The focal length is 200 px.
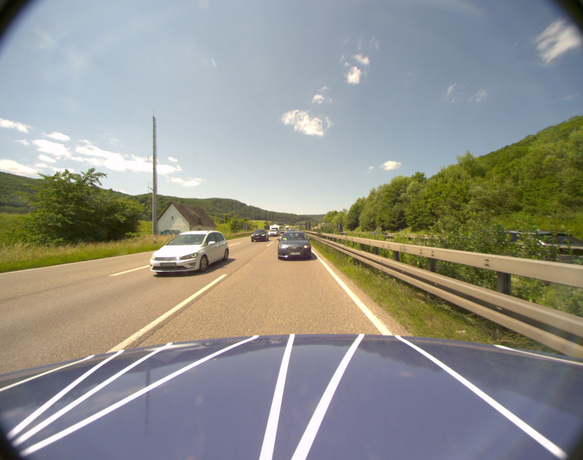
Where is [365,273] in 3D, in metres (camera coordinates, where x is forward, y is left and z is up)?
(6.54, -2.32, -1.31)

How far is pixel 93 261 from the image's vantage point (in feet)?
40.6

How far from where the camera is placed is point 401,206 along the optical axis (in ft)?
157

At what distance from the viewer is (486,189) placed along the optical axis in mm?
27150

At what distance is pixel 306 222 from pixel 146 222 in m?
37.3

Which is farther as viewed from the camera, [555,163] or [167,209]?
[167,209]

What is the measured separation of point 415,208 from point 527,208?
18384 millimetres

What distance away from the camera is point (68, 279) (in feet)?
24.7

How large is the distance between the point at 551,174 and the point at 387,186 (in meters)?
32.8

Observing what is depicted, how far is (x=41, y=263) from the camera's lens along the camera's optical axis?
10.4 meters

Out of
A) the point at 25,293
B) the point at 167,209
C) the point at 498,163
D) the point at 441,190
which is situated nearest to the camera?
the point at 25,293

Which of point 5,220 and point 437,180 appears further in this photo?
point 437,180

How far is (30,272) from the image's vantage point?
30.7 ft

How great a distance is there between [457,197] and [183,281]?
40084 millimetres

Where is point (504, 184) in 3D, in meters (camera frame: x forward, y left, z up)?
(25.39, -26.27, 5.88)

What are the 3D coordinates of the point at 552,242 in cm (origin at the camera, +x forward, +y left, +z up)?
(329, -417, -17)

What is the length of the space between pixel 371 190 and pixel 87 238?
7499 centimetres

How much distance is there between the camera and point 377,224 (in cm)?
6102

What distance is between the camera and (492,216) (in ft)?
82.2

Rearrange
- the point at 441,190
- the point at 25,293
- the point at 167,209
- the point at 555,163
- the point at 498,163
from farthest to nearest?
the point at 167,209 → the point at 441,190 → the point at 498,163 → the point at 555,163 → the point at 25,293

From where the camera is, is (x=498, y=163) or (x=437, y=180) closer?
(x=498, y=163)

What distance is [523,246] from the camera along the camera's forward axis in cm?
337

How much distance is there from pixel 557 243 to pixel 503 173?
3572 centimetres
